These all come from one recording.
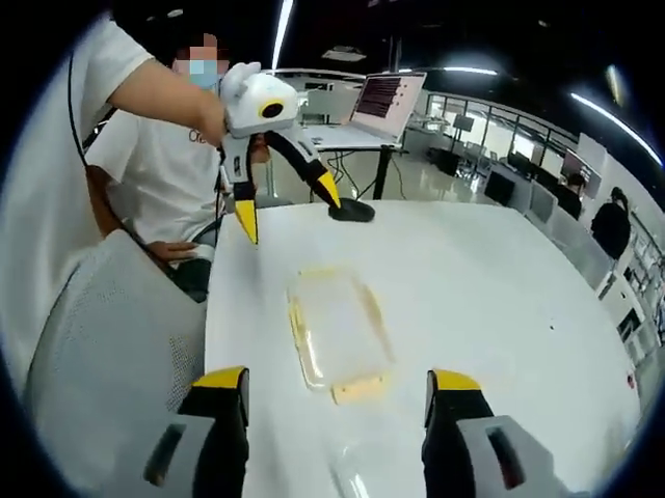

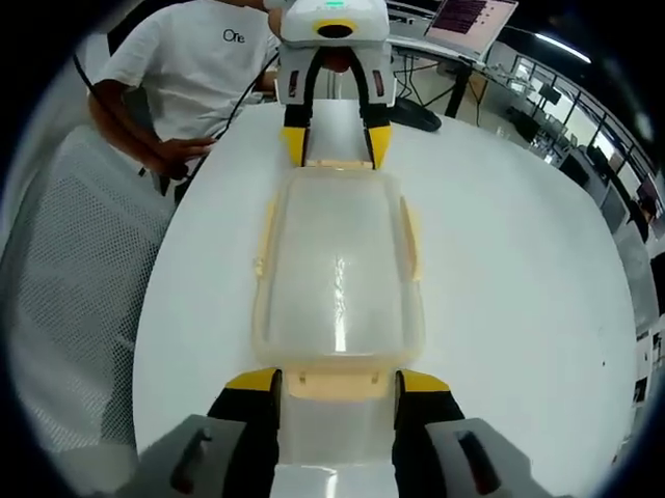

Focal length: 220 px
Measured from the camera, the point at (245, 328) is 14 cm away.
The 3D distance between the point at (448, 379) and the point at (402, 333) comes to 5 cm.
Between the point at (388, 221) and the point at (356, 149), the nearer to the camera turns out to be the point at (388, 221).
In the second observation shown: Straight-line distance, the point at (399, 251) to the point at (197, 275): 16 cm.
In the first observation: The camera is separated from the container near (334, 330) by 26 cm.
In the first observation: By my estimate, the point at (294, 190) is 207 cm from the camera.
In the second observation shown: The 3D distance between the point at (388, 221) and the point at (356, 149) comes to 11 cm.
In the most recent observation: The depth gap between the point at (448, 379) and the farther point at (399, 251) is 4 cm.
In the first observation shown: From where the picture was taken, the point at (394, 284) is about 33 cm away.
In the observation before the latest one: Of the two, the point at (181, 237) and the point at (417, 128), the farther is the point at (417, 128).
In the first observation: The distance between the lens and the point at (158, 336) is 18 cm.
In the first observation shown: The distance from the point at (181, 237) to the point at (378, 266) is 52 cm.
